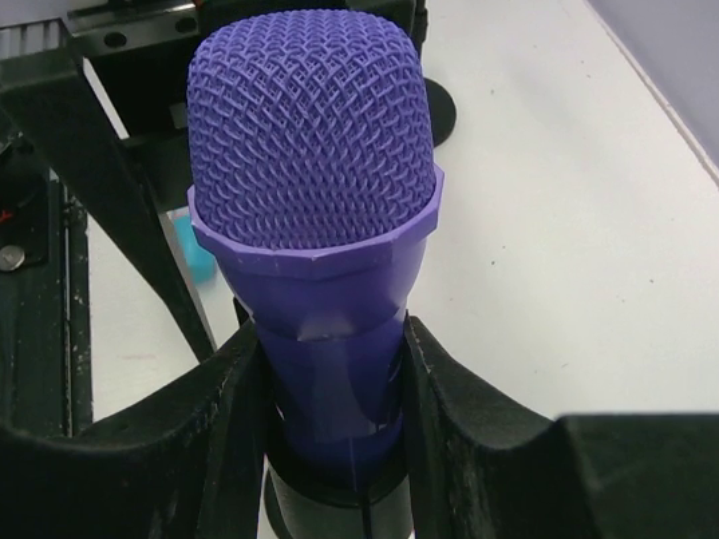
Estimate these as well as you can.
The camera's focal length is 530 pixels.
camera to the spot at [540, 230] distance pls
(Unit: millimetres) 571 mm, roughly.
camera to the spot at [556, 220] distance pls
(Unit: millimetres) 578 mm, roughly.
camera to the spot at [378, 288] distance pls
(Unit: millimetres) 98 mm, roughly.
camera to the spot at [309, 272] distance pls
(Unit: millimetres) 90 mm, roughly.
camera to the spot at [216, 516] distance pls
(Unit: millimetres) 81 mm, roughly.
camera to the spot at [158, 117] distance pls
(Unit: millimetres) 180 mm, roughly.
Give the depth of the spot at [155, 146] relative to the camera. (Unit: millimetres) About 181 mm.
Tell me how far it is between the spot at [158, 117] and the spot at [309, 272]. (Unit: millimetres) ~122 mm
